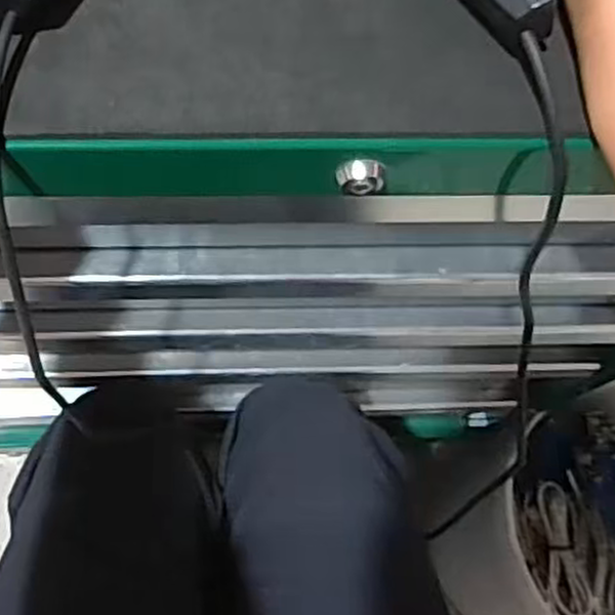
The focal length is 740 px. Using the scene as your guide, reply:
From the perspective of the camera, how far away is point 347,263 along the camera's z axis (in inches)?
17.54

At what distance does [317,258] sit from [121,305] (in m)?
0.154

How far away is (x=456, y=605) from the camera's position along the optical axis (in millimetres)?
1126

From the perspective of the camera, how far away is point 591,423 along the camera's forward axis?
868 millimetres

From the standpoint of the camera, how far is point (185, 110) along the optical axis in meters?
0.284

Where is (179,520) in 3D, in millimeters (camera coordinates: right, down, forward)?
(-104, 158, 601)

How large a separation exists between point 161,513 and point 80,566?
7.2 cm

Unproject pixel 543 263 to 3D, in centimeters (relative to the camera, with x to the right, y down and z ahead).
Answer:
(14.2, -3.3, 49.7)

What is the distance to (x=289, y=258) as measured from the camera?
1.456ft

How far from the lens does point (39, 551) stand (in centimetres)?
54.1

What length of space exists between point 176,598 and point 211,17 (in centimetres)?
42.6

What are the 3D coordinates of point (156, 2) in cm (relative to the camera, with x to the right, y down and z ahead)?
(-6.6, -13.2, 29.9)

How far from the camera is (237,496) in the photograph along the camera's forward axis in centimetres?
63.4

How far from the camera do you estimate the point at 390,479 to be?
2.055 ft

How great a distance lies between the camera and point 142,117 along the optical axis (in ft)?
0.921
